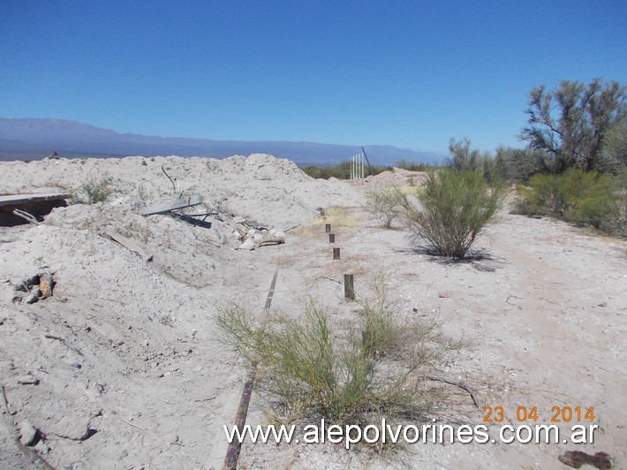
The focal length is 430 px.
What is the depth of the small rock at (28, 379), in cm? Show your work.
Edge pixels: (17, 379), (39, 379)
Physical size ≈ 17.0 cm
Size in the image = 39 - 17 = 22 px
Distance = focal length * physical size / size in the image = 430 * 17.0 / 22 = 332.3 cm
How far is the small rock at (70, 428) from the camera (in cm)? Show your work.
Edge pixels: (52, 426), (88, 432)
Physical size ≈ 26.6 cm
Size in the image = sqrt((88 - 52)^2 + (432 - 426)^2) = 36 px
Distance = focal length * physical size / size in the image = 430 * 26.6 / 36 = 317.7 cm
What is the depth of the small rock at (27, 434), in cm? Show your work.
Edge pixels: (25, 419), (25, 445)
Physical size ≈ 17.6 cm
Size in the image = 445 - 419 = 26 px
Distance = focal length * physical size / size in the image = 430 * 17.6 / 26 = 291.1 cm
